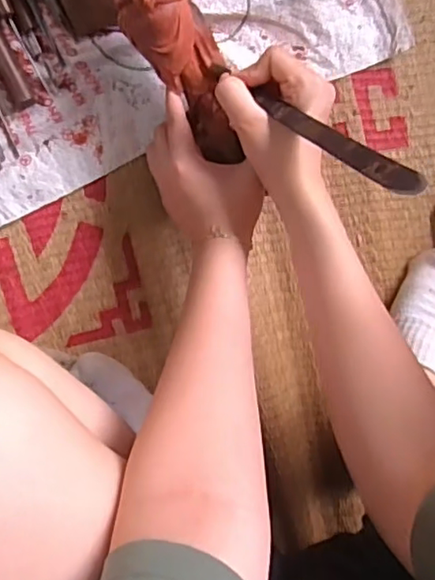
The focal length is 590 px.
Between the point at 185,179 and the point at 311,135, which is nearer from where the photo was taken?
the point at 311,135

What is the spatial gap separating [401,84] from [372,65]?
1.39 inches

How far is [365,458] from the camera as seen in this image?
0.376 m

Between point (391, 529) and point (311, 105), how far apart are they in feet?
0.897

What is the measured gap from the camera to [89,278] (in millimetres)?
563

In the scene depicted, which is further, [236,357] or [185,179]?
[185,179]

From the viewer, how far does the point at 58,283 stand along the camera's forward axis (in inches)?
22.13

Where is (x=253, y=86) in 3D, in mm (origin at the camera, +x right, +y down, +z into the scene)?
(26, -148, 417)

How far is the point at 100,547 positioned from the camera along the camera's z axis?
0.970 feet

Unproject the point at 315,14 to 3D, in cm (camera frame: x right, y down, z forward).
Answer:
(8.9, -25.1, 52.2)

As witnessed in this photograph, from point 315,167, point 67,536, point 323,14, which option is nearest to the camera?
point 67,536

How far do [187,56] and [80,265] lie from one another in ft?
0.733

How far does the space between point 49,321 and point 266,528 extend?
331 mm

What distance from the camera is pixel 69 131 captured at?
0.533 meters

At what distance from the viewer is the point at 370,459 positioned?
373 millimetres

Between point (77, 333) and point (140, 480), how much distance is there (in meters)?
0.290

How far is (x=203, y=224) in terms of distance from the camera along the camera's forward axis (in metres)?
0.460

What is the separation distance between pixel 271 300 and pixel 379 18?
0.279m

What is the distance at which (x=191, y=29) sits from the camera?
0.435 m

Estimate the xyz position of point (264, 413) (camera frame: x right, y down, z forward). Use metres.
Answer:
(0.044, 0.116, 0.576)

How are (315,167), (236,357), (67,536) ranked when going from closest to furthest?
(67,536) → (236,357) → (315,167)

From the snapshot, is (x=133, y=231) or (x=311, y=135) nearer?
(x=311, y=135)

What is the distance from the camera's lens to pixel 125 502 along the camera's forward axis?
303mm
